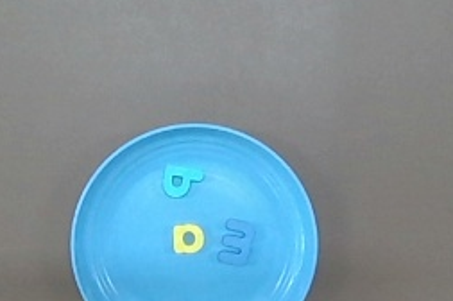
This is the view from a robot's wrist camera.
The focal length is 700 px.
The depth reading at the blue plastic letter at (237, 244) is 0.572 m.
